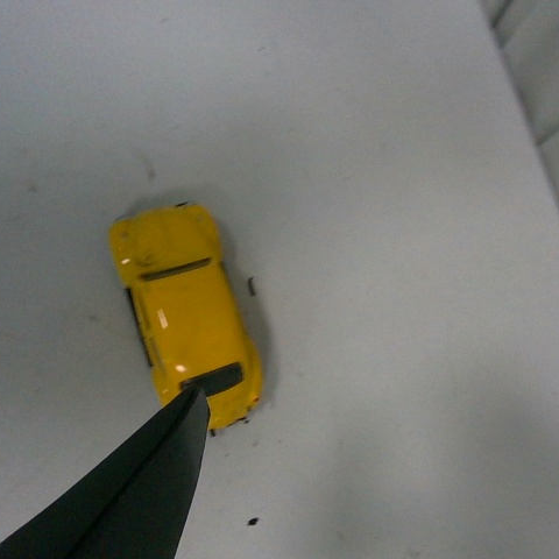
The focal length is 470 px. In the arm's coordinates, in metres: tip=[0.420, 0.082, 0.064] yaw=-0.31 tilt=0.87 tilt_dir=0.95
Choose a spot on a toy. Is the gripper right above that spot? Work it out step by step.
Toy: pixel (183, 308)
Spot straight below the gripper: (259, 406)
Error right in the picture ≈ -0.038 m
Error up in the picture ≈ 0.037 m
Picture right, in the arm's axes = (cos(yaw), sin(yaw)) = (cos(-0.31), sin(-0.31)) = (0.952, -0.305)
Picture up, in the arm's axes = (-sin(yaw), cos(yaw)) = (0.305, 0.952)
Move = error right × picture right + error up × picture up = -0.038 × (0.952, -0.305) + 0.037 × (0.305, 0.952) = (-0.025, 0.047) m
New position = tip + move = (0.420, 0.082) + (-0.025, 0.047) = (0.395, 0.129) m
Length of the move = √((-0.025)² + 0.047²) = 0.053 m
Lined up (within 0.02 m)? 0.053 ≥ 0.02, so no
